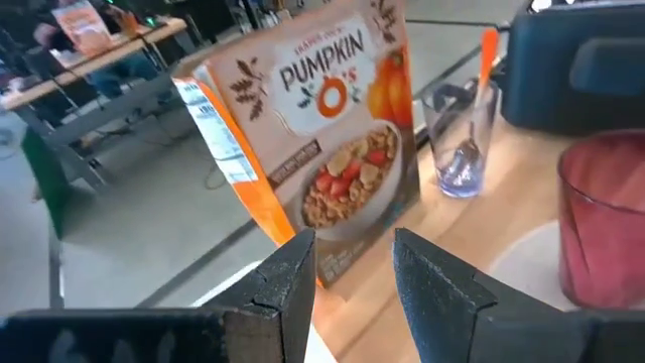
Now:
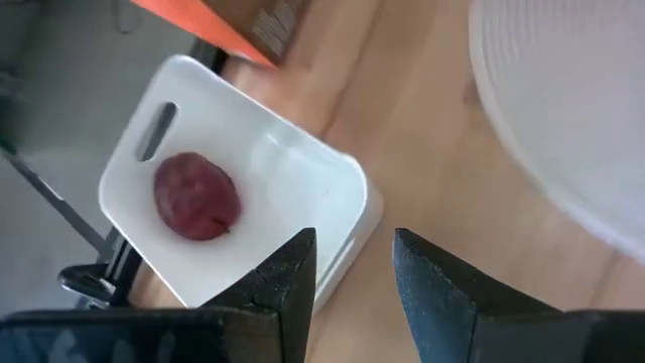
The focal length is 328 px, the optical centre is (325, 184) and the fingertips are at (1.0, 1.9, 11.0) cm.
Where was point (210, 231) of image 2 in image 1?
out of view
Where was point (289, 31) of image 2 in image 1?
[342, 268]
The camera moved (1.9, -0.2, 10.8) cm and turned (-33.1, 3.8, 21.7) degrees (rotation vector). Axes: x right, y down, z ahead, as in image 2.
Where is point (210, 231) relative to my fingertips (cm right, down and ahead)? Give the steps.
Same point in image 1: out of view, so can't triangulate
Depth ≈ 27.7 cm
Right of the camera = (x - centre x) · depth / focal length = (210 - 325) · 27.7 / 328 = -9.7 cm
Down from the camera = (y - centre y) · depth / focal length = (231 - 184) · 27.7 / 328 = 4.0 cm
Offset = (right, down, depth) - fingertips = (-9.7, 4.0, 27.7) - (1.0, 1.9, 11.0) = (-10.7, 2.1, 16.7) cm
Would closing now pinch that exact spot? no
